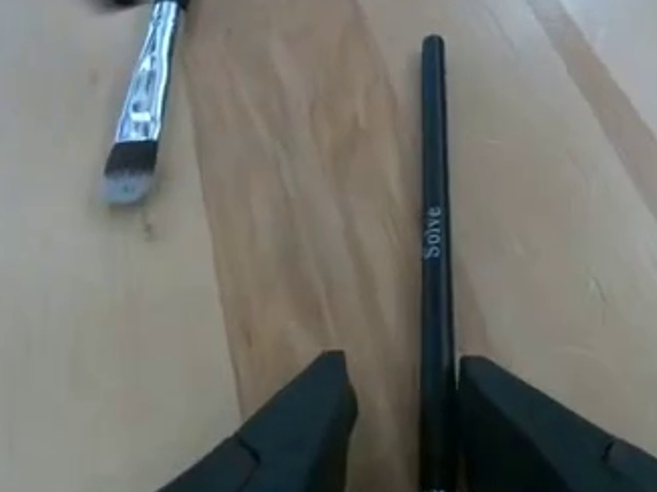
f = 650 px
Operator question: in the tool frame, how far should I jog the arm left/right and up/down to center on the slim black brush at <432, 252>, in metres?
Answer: right: 0.005m, up: 0.021m
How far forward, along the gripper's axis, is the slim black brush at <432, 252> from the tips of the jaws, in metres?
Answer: 0.010m
